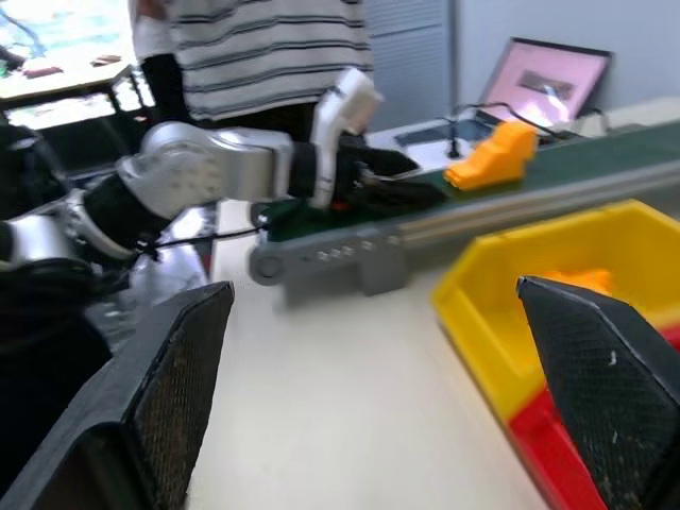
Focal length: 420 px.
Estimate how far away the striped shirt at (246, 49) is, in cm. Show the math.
Actual size: about 39.9 cm
Edges: (179, 62), (364, 27)
Size in pixels = sqrt((364 - 179)^2 + (62 - 27)^2) = 188 px
Depth = focal length * actual size / size in pixels = 420 * 39.9 / 188 = 89.1 cm
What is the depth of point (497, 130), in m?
0.398
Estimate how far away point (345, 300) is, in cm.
39.5
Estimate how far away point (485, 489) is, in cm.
23.7
